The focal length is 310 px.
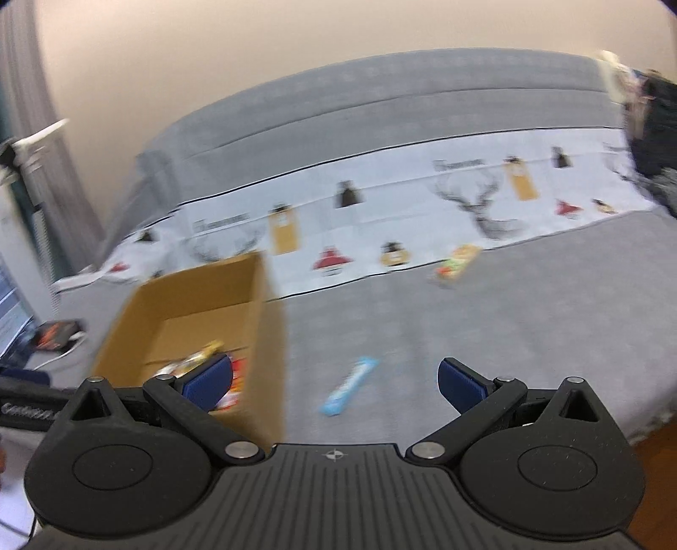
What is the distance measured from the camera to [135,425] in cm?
5.8

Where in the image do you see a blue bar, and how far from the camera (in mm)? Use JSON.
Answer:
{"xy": [349, 385], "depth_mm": 436}

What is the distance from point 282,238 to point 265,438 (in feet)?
1.677

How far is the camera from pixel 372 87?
67.9cm

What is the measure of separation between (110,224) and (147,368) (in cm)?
54.1

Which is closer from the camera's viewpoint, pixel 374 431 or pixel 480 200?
pixel 374 431

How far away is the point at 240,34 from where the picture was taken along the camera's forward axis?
69.7 cm

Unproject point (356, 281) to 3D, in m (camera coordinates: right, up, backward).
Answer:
(0.039, 0.006, -0.643)

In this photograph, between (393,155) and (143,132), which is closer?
(393,155)

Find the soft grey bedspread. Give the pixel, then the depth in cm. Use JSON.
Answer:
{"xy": [508, 330], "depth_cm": 43.7}

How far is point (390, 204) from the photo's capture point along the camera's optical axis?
2.354ft

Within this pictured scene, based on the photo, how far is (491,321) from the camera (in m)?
0.462

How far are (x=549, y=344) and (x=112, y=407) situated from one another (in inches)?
19.80

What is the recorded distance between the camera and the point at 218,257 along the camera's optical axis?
754 mm

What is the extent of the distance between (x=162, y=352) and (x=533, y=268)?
73.7 cm

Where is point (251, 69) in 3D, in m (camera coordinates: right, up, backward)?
(-0.253, 0.642, -0.760)

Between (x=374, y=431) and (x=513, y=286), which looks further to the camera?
(x=513, y=286)

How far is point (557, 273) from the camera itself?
0.501m

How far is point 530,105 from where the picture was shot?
2.151ft

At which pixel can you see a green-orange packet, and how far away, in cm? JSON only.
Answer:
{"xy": [459, 262], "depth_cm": 56.7}
